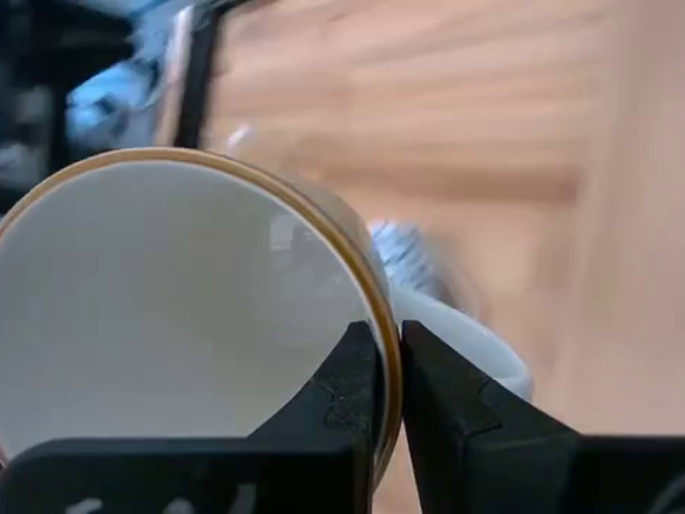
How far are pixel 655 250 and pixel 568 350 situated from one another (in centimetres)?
7.9

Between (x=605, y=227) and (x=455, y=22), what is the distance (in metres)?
0.263

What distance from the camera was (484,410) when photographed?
0.210ft

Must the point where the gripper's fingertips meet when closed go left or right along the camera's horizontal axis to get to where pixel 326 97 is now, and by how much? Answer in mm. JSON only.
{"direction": "left", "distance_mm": 32}

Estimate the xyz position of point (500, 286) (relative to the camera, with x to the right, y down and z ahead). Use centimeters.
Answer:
(13.0, 2.4, 37.8)

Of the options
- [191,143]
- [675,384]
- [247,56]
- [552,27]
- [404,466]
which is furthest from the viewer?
[191,143]

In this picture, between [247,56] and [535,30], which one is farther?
[247,56]

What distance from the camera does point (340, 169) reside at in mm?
533

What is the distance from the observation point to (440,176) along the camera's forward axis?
0.432 metres

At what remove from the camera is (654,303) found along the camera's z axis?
26.2 centimetres

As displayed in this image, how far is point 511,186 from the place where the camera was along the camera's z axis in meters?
0.380

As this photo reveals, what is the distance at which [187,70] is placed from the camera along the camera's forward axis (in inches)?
32.22

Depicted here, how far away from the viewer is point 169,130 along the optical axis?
854 mm

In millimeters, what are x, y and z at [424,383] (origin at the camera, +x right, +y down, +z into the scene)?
(14, 22, 79)

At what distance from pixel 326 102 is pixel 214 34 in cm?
34.4

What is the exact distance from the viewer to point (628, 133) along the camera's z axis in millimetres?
281

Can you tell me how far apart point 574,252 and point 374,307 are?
296 mm

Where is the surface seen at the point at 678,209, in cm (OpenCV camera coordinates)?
(19.1, -2.7, 25.8)

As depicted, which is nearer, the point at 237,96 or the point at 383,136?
the point at 383,136

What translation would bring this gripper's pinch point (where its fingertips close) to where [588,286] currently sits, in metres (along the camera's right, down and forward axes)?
(0.143, -0.001, 0.179)

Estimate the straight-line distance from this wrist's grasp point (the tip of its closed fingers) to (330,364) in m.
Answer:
0.032

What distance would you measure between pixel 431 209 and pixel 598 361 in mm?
204

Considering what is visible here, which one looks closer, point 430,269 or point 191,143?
point 430,269

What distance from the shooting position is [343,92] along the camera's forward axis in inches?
21.39

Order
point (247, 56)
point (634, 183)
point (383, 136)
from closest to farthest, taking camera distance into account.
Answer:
point (634, 183)
point (383, 136)
point (247, 56)

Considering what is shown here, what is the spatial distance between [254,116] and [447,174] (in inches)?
14.18

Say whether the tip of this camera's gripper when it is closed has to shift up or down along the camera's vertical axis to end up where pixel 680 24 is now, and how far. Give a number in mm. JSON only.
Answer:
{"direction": "up", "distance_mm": 157}
